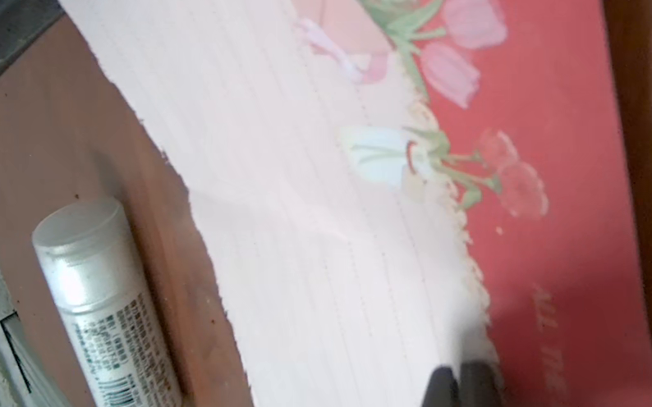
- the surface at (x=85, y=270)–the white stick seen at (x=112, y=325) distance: 2.1cm
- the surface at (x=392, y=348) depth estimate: 11.7cm
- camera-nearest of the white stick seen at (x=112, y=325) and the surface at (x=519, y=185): the surface at (x=519, y=185)
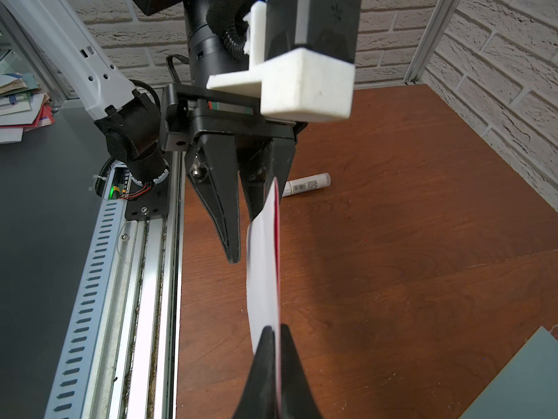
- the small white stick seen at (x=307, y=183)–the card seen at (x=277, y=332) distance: 37.4cm
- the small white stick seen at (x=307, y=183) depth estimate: 44.4cm
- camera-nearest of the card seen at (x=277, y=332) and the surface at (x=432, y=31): the card seen at (x=277, y=332)
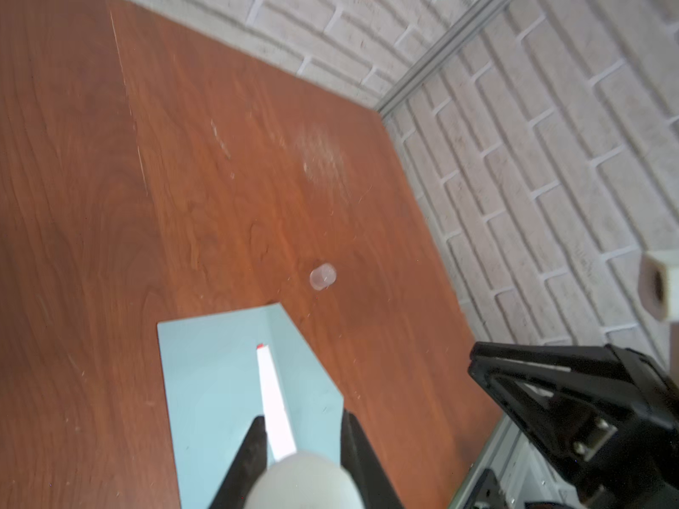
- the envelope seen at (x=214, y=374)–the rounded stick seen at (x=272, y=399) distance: 6.7cm
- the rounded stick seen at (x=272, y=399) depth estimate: 28.1cm
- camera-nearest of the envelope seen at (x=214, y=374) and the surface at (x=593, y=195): the envelope seen at (x=214, y=374)
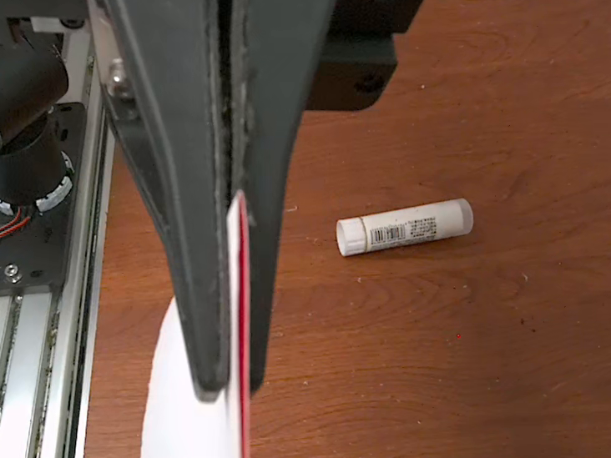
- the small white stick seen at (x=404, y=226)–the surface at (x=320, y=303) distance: 8.1cm
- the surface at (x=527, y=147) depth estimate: 50.9cm
